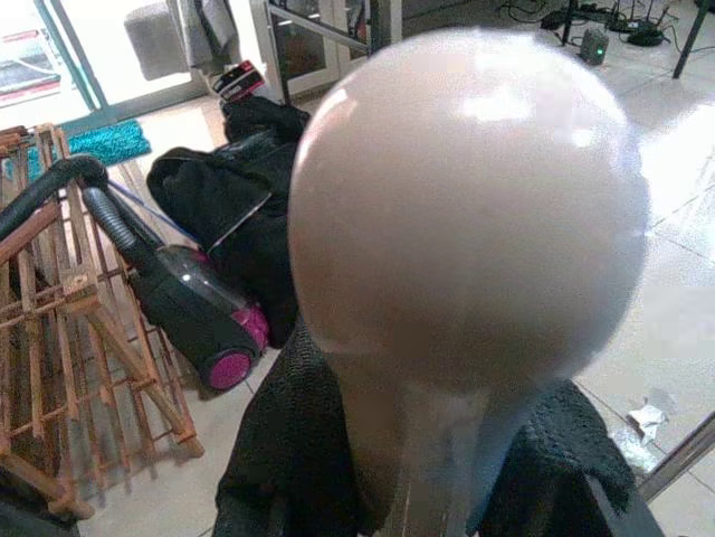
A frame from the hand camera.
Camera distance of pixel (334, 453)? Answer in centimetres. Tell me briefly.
Close to 5.8 cm.
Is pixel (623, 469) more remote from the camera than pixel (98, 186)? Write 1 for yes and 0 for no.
0
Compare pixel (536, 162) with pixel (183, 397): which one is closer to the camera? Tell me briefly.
I'd say pixel (536, 162).
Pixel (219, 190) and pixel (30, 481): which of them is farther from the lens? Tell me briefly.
The farther one is pixel (219, 190).
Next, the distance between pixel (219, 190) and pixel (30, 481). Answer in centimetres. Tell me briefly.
That's roughly 56.3 cm.
